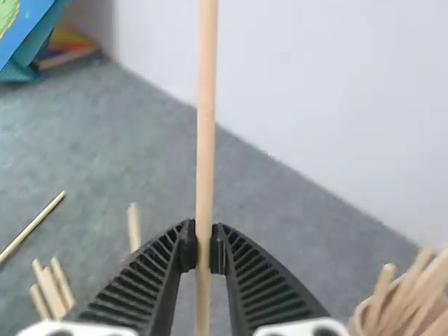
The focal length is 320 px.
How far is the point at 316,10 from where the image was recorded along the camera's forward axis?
1.172 feet

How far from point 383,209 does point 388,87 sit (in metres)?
0.17

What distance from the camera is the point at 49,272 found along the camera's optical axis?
315 mm

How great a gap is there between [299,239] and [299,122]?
157 millimetres

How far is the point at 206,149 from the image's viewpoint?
111 millimetres

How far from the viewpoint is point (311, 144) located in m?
0.45

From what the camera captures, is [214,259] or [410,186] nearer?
[214,259]

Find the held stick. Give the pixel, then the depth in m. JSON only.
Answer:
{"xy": [206, 103], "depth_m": 0.106}

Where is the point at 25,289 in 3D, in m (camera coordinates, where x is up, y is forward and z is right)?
(-0.112, 0.303, -0.183)

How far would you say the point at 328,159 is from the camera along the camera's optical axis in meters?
0.45

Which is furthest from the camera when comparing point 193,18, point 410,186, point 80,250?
point 193,18

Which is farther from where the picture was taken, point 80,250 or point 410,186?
point 410,186

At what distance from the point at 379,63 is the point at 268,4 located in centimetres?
14.5

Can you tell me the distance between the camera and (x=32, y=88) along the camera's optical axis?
1.579 feet

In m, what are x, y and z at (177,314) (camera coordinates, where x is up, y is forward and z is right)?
(-0.141, 0.315, -0.045)

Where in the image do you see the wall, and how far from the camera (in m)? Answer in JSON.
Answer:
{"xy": [315, 80], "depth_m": 0.400}

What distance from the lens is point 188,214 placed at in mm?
392

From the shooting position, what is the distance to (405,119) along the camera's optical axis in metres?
0.36

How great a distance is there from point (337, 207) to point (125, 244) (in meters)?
0.28
